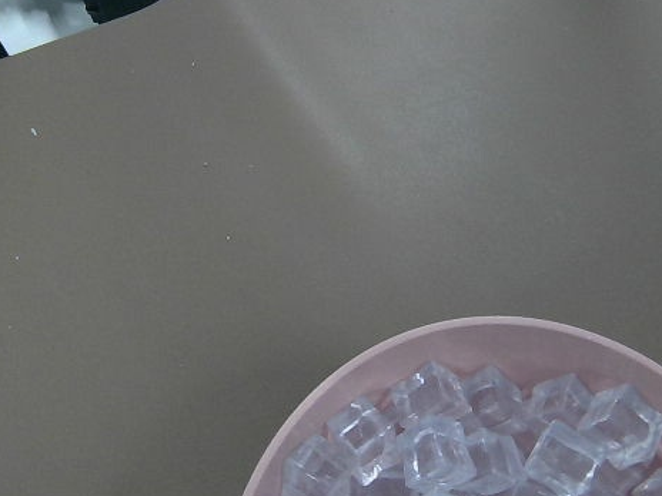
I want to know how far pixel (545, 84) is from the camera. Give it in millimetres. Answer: 447
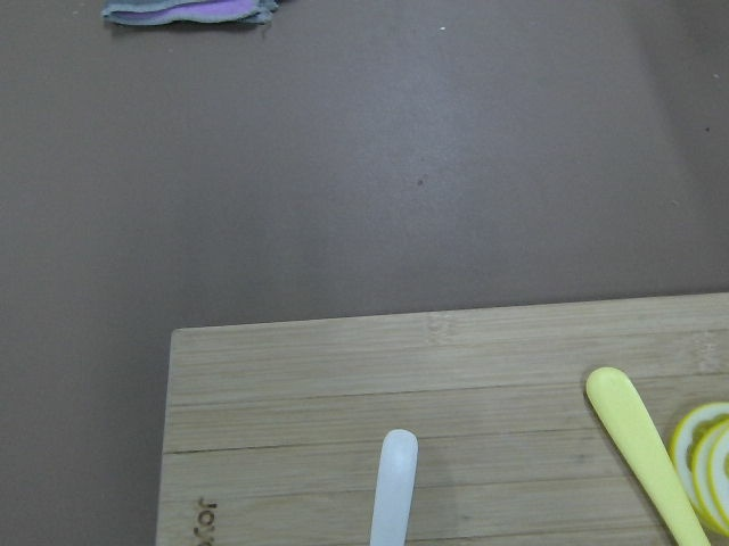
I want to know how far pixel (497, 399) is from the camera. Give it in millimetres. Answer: 262
